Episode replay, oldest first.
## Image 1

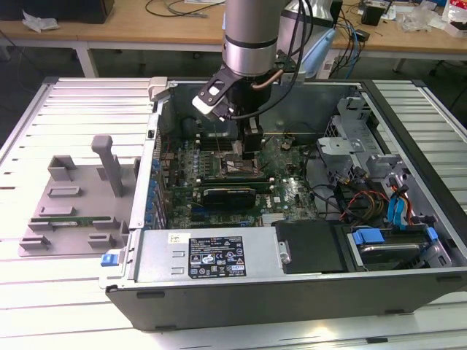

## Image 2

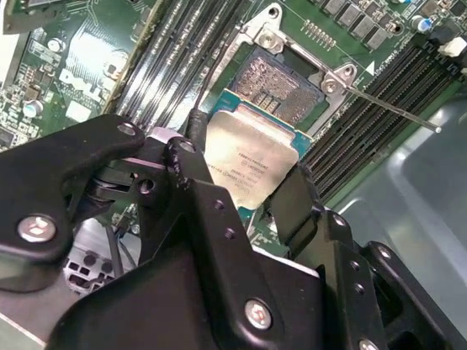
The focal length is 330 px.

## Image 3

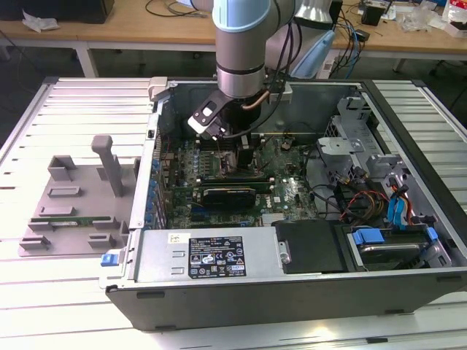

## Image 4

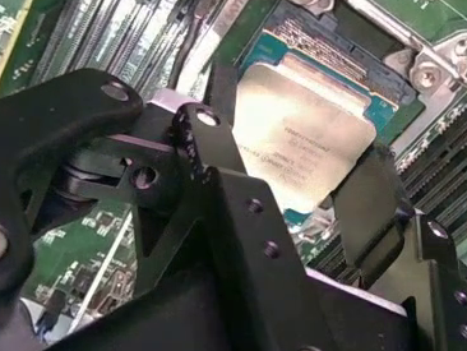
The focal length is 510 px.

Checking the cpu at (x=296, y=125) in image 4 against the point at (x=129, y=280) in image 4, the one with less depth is the cpu at (x=296, y=125) in image 4.
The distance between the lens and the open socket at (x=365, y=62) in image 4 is 15 cm.
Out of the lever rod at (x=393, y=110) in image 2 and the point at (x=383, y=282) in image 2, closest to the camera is the point at (x=383, y=282) in image 2.
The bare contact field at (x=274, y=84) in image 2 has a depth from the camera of 20 cm.
